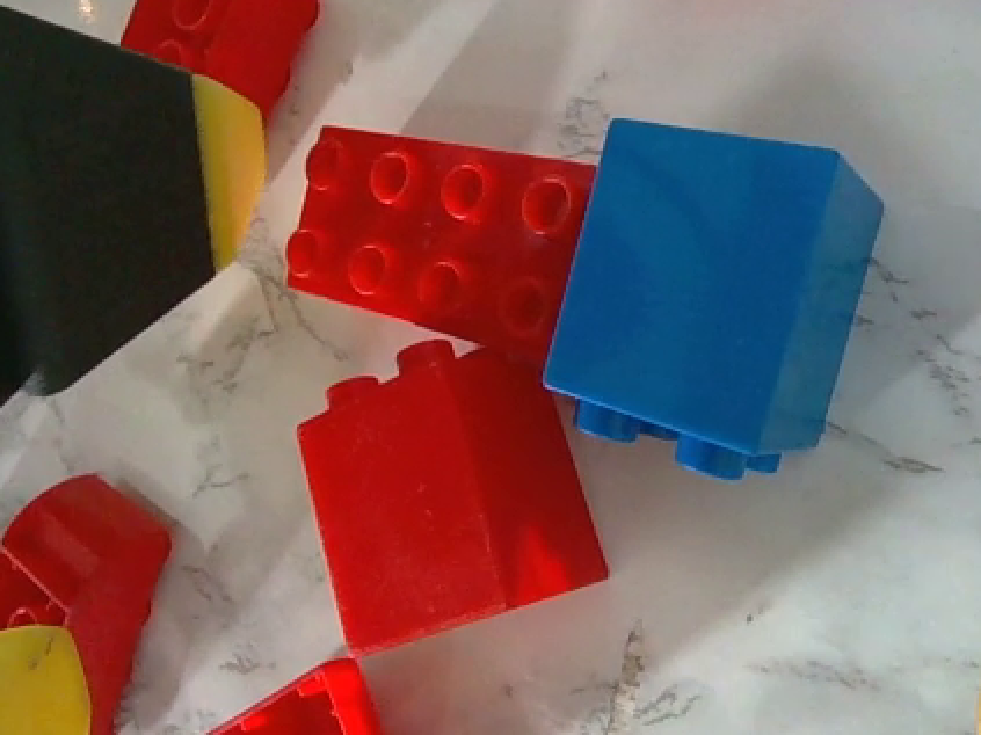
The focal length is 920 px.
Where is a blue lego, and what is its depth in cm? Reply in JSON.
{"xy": [722, 258], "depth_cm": 11.4}
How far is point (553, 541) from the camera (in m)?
0.142
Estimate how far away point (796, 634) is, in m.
0.137
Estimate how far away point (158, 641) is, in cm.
20.9
